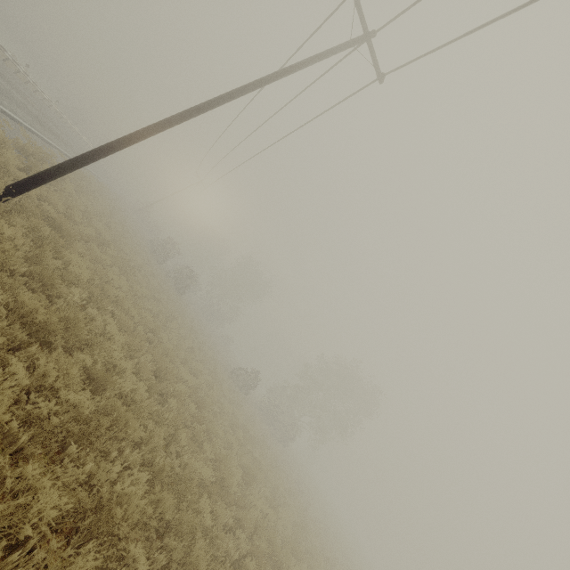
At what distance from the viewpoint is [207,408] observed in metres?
11.8

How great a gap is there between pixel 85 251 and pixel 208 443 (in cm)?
810

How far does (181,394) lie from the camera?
30.1 feet

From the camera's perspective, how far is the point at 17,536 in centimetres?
271

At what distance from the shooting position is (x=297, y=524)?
14016 mm

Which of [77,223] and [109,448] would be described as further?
[77,223]

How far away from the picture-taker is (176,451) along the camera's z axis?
7457mm

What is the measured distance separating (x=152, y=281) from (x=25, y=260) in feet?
47.3

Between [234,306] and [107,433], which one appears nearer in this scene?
[107,433]

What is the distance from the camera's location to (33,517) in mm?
2916

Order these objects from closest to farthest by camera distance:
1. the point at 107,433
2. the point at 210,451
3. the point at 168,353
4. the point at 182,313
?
1. the point at 107,433
2. the point at 210,451
3. the point at 168,353
4. the point at 182,313

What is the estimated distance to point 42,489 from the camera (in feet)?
9.91

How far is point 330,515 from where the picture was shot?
34031 millimetres

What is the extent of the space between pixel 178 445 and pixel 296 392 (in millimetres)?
29940

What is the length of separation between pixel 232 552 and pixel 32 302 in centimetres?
675

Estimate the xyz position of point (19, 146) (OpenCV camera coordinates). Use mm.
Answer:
(-10545, -5493, 11305)

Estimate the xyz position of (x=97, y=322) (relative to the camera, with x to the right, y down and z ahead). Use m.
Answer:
(-5.02, 1.01, 7.64)

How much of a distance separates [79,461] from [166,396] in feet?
16.7

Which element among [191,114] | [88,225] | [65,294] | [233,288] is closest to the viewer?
[65,294]

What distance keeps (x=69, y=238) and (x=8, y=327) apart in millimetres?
5996

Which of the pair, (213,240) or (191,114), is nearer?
(191,114)
